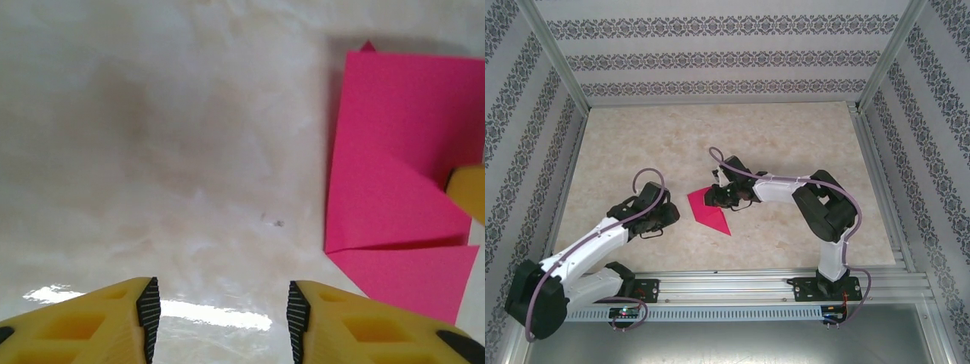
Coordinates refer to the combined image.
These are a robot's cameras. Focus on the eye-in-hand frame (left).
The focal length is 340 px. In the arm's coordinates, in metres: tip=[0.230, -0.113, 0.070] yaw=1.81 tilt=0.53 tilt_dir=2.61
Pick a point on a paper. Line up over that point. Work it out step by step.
Paper: pixel (397, 162)
Where the gripper would land: (174, 239)
Offset right in the image: about 0.118 m
Offset up in the image: about 0.034 m
Image right, in the arm's axes = (cos(yaw), sin(yaw)) = (cos(1.81), sin(1.81)) = (-0.237, 0.972)
Image up, in the arm's axes = (-sin(yaw), cos(yaw)) = (-0.972, -0.237)
Move = offset right * image right + offset up * image up = 0.118 * (-0.237, 0.972) + 0.034 * (-0.972, -0.237) = (-0.061, 0.107) m
Target = tip + move = (0.230, -0.113) + (-0.061, 0.107) = (0.169, -0.006) m
Length of the move = sqrt((-0.061)^2 + 0.107^2) = 0.123 m
Lined up before the move (within 0.02 m)? 0.123 >= 0.02, so no
